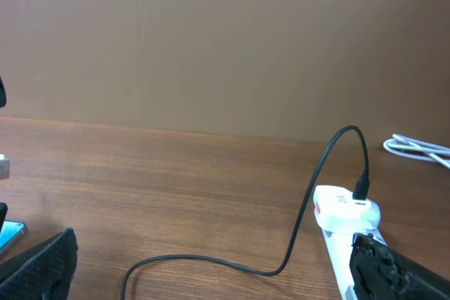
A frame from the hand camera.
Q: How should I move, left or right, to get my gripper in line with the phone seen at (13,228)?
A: That's left.
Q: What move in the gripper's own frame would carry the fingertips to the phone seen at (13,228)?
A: It's 9.6 inches to the left, 6.4 inches down and 7.5 inches forward in the gripper's frame.
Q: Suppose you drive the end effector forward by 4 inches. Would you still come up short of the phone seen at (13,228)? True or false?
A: true
